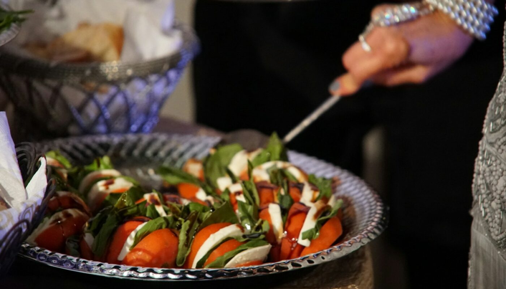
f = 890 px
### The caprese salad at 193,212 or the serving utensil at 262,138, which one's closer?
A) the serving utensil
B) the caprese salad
B)

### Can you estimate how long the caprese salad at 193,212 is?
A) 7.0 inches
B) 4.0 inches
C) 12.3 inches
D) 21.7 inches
C)

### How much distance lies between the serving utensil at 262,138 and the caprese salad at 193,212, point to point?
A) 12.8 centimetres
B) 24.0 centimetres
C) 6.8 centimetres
B)

